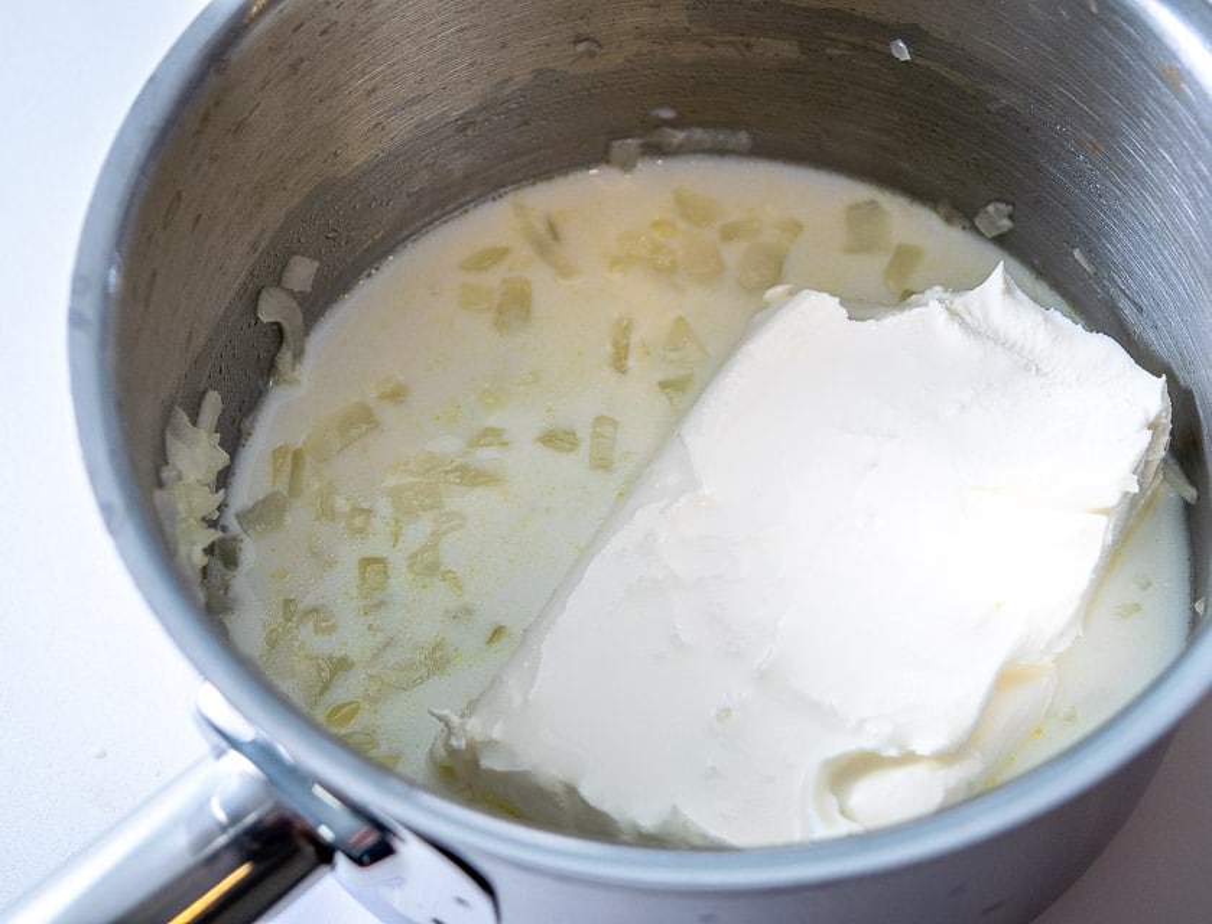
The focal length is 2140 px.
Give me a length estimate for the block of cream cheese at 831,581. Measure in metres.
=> 0.11
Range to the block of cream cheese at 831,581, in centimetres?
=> 31
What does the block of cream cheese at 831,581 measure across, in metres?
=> 0.07
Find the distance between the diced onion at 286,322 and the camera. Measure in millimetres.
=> 347
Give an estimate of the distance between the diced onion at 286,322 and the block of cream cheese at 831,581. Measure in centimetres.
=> 10
